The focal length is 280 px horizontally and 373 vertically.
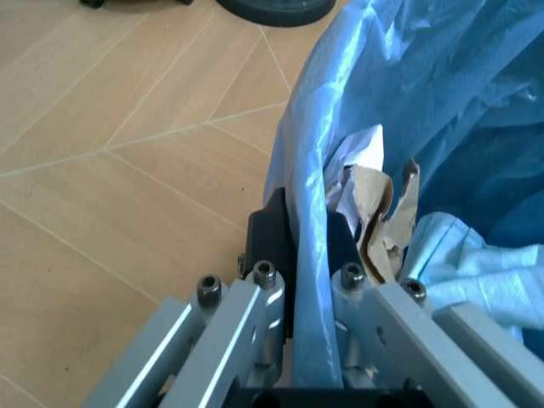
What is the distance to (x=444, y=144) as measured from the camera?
0.184m

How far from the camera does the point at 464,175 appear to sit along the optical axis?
0.641 feet

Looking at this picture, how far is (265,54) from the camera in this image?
695 millimetres

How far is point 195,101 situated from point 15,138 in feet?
1.089

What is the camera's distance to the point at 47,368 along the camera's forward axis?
36.5cm

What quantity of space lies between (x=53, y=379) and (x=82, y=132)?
0.337 metres

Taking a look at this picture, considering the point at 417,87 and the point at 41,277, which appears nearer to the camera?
the point at 417,87

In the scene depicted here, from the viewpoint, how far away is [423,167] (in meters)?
0.195

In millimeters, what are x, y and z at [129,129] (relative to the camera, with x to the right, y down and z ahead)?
(-280, -114, 548)

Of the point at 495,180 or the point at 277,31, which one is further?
the point at 277,31

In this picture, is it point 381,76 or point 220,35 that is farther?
point 220,35

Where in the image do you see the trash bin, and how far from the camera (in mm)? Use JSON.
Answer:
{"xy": [408, 103], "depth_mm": 167}

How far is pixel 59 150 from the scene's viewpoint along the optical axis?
0.509 metres

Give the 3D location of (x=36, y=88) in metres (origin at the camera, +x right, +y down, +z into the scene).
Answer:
(-0.482, -0.181, 0.565)

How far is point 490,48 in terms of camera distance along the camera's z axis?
0.146 meters

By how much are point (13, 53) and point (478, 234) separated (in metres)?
0.859

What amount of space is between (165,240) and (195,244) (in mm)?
51

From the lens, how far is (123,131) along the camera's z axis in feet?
1.785
